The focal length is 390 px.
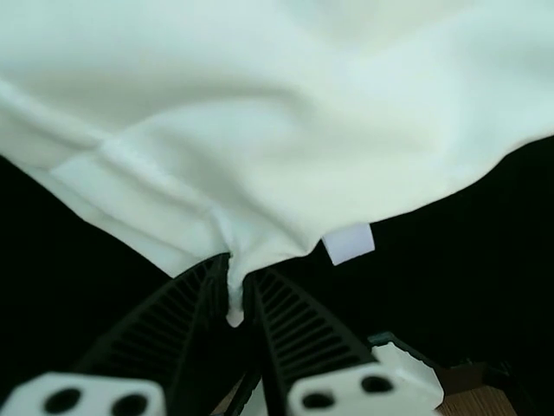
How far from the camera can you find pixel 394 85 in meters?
0.134

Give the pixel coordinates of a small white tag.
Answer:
(348, 243)

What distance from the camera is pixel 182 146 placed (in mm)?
137

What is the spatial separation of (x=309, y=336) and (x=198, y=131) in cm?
7.6

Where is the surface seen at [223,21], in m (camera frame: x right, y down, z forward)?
(-0.016, -0.057, 0.118)

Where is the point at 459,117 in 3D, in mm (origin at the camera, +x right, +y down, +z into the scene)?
(65, -34, 141)

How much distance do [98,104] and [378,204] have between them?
4.09 inches

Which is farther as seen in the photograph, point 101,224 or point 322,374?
point 101,224

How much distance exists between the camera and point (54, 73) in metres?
0.121

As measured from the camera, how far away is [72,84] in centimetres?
12.4

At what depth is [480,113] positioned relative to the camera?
0.141 meters

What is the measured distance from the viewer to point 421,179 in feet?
0.478

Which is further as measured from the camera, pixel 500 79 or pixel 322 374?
pixel 500 79

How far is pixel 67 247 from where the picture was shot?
141 millimetres

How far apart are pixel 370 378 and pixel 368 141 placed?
0.081m

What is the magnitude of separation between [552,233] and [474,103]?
0.188 ft

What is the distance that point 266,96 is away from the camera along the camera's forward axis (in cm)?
12.9

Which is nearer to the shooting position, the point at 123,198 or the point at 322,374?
the point at 322,374
